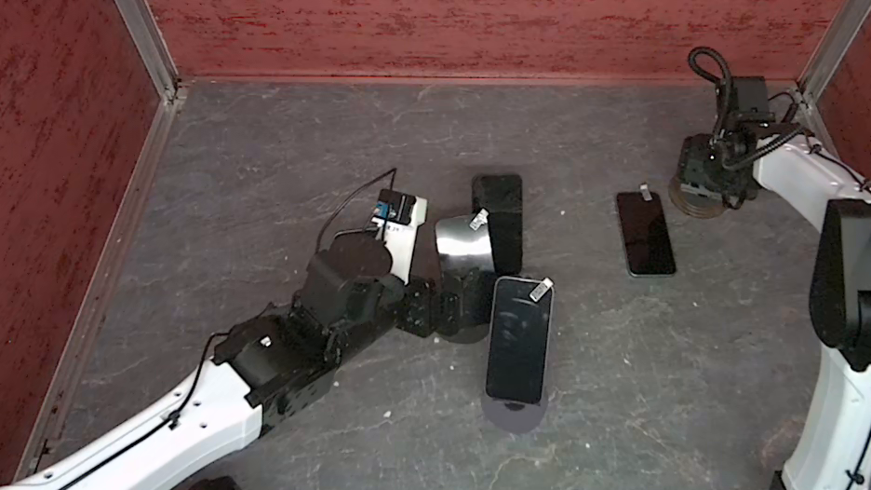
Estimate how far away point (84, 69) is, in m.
1.009
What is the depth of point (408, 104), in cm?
120.2
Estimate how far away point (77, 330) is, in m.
0.986
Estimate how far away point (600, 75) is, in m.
1.263
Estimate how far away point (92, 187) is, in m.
1.028
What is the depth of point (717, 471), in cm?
82.3
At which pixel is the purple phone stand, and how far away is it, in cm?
(515, 415), 86.0 cm
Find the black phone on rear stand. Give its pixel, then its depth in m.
(503, 196), 0.938 m
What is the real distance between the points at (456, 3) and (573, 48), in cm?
23.5
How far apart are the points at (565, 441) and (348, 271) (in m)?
0.445
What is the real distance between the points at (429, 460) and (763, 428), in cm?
42.6
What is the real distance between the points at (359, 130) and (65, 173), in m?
0.445
